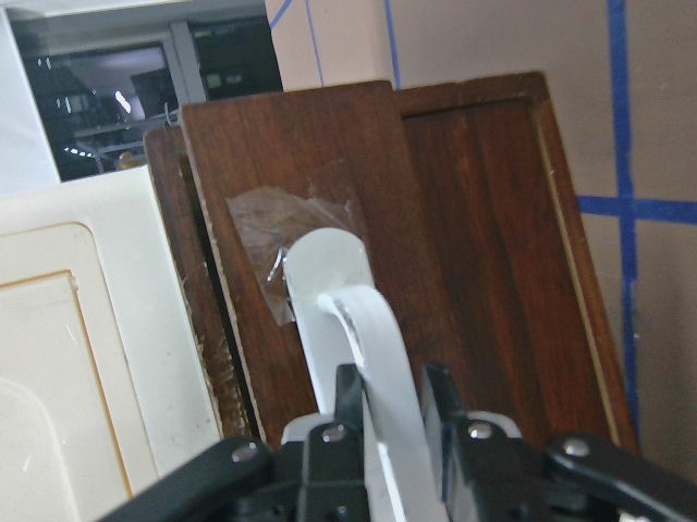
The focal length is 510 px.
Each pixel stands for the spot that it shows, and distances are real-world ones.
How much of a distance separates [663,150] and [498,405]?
0.454ft

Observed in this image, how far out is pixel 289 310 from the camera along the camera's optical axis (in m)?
0.188

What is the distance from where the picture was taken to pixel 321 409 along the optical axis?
168mm

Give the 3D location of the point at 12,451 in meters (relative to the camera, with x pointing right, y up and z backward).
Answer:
(-0.140, -0.078, -0.206)

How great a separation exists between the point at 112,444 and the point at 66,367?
0.124 ft

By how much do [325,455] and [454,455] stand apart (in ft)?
0.094

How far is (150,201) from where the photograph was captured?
224 millimetres

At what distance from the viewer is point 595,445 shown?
0.103m

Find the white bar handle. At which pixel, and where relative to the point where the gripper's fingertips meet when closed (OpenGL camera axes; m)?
(347,293), offset (-0.014, 0.028, 0.003)

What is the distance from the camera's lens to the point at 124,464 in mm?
216

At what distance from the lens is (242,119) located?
0.198 metres

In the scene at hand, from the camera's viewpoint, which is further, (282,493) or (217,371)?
(217,371)

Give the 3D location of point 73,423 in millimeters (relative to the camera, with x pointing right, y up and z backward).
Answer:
(-118, -69, -212)

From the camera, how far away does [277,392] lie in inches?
7.61

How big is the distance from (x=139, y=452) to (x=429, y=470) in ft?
0.451

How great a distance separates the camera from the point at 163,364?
8.73 inches

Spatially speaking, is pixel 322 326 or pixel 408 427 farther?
pixel 322 326

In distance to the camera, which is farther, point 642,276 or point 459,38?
point 459,38
